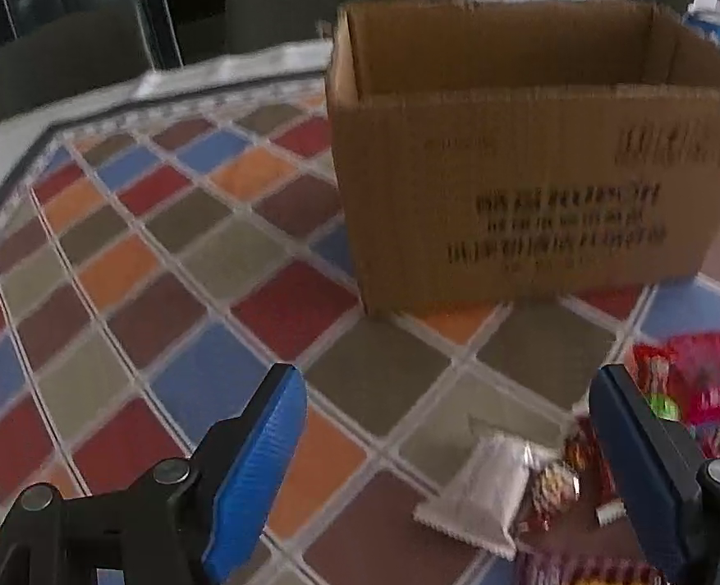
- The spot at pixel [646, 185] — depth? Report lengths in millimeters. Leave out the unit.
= 227
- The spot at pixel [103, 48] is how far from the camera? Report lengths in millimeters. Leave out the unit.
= 734
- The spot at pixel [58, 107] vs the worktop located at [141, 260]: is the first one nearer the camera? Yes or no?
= No.
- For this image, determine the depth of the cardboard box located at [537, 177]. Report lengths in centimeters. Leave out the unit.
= 22.7
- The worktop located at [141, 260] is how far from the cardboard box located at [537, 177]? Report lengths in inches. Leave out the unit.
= 12.4
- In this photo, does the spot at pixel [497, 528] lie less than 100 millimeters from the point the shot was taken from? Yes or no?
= No.
